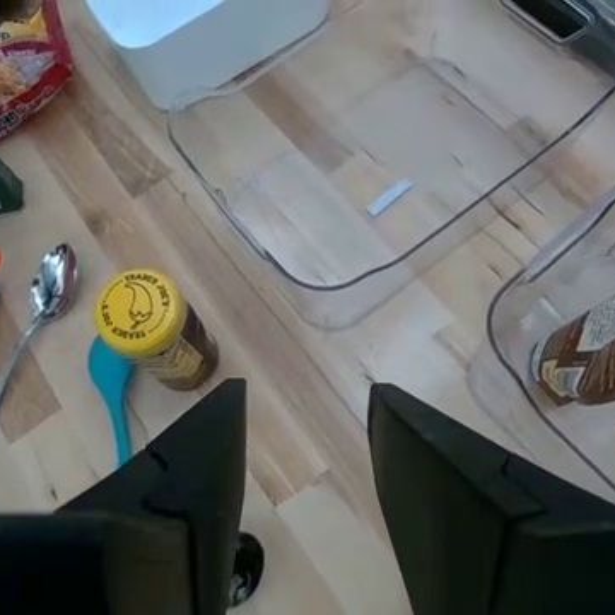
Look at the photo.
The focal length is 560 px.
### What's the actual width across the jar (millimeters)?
I'd estimate 42 mm.

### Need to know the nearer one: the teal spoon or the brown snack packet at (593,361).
The brown snack packet is closer.

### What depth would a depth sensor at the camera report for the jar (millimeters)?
It's about 297 mm away.

